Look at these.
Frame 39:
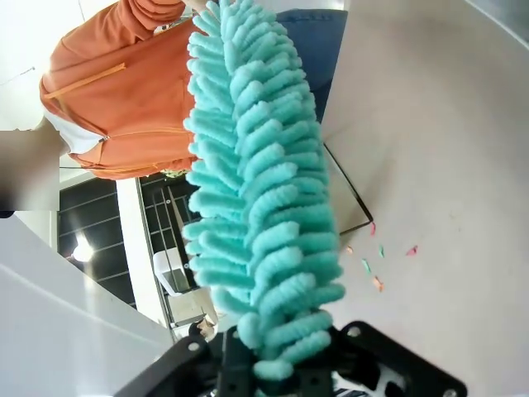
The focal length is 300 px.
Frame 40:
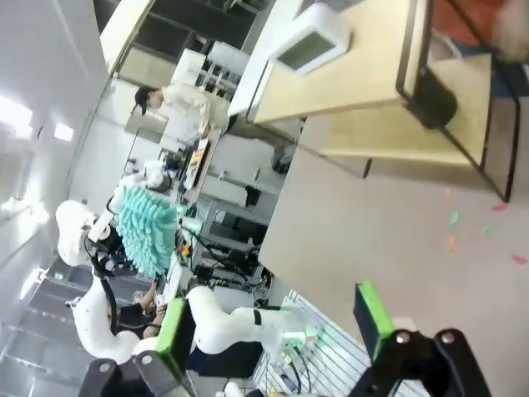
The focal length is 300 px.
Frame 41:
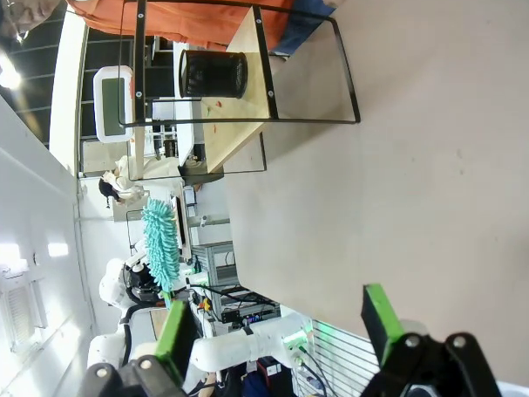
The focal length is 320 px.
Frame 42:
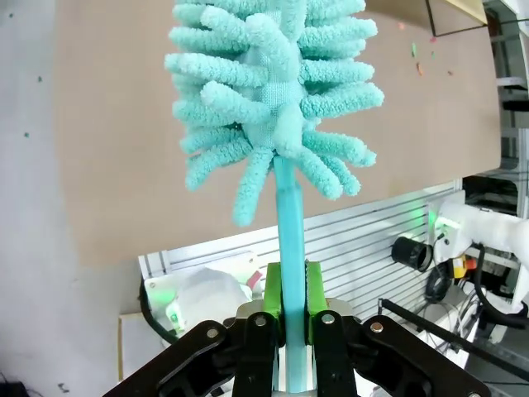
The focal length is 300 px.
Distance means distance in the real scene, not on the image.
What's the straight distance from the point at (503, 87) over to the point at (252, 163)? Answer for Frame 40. 10.8 feet.
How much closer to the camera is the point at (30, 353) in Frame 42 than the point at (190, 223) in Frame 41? 5.0 feet.
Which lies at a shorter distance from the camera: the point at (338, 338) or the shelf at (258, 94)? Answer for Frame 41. The shelf at (258, 94).
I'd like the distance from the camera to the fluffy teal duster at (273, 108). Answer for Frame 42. 0.4 feet.
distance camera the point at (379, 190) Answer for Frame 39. 1.6 feet.
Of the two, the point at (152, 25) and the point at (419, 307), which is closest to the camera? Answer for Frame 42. The point at (152, 25).
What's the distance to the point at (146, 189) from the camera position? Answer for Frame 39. 20.7 feet.
